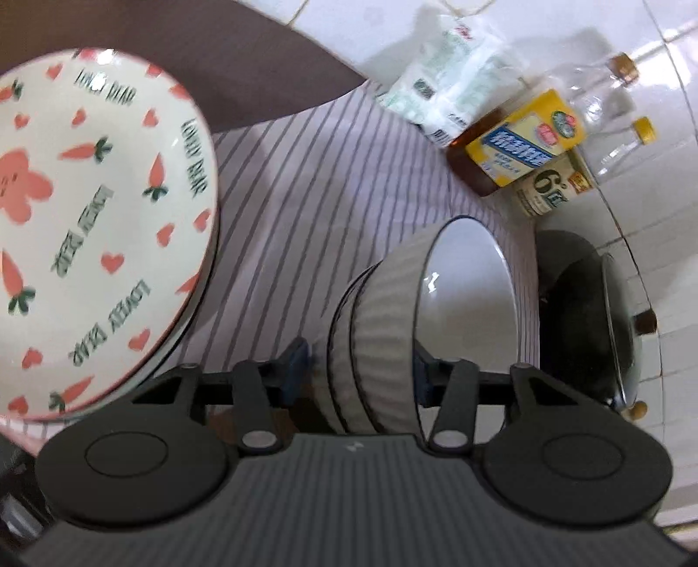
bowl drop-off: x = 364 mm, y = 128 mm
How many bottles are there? Two bottles
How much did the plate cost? I can't tell the plate's price from the photo.
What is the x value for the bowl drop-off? 364 mm
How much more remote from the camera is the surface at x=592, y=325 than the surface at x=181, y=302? 21.8 centimeters.
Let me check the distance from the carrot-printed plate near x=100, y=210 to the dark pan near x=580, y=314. 49.9 centimeters.
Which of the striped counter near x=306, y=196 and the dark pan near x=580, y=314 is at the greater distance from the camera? The dark pan.
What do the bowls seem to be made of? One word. Ceramic
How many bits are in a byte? Eight bits
